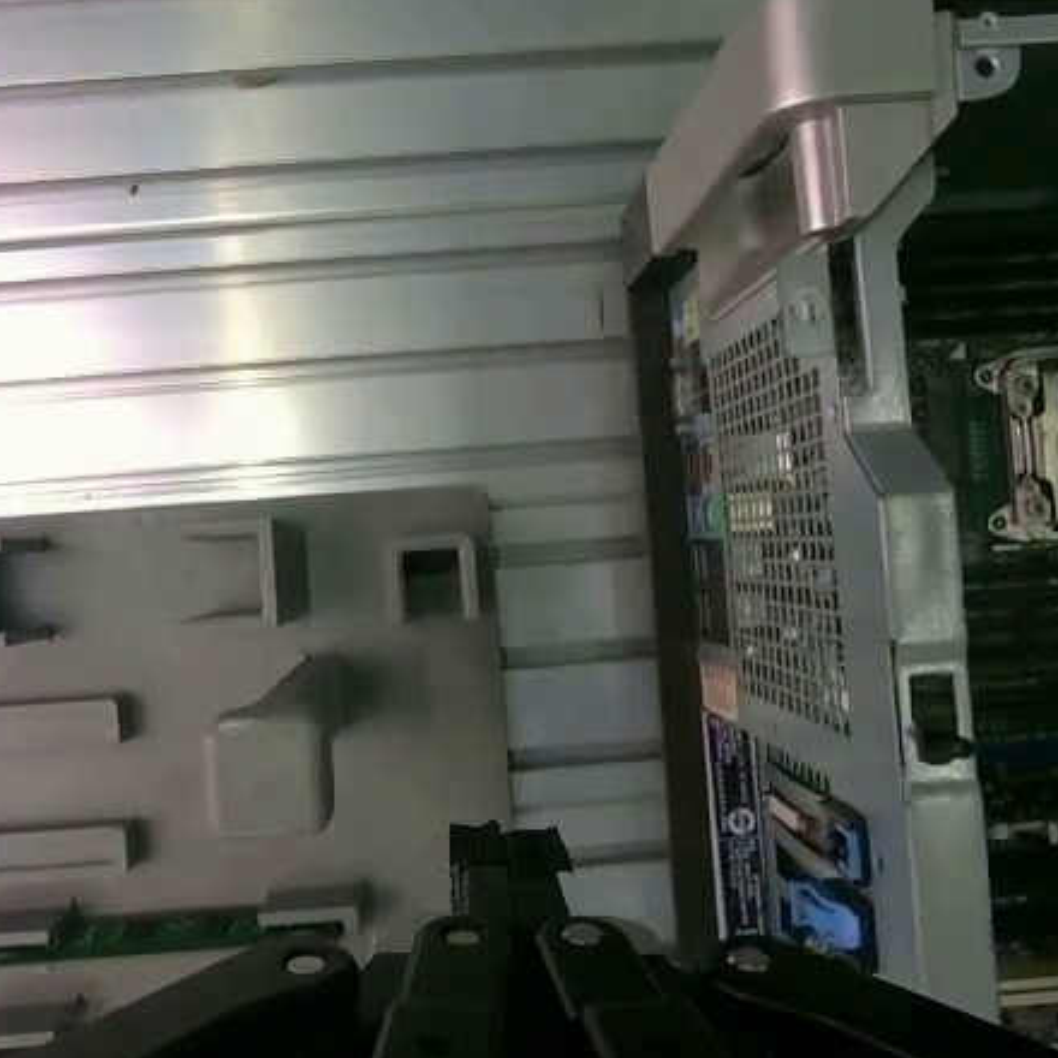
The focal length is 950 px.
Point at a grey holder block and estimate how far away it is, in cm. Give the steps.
Position in the image: (270, 746)
Endpoints: (207, 747), (330, 747)
Apparent size = 330 - 207 = 123 px
True size: about 2.9 cm
Depth = focal length * true size / apparent size = 950 * 2.9 / 123 = 22.4 cm
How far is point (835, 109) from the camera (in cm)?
21.2
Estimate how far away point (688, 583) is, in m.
0.35
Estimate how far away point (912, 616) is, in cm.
20.4
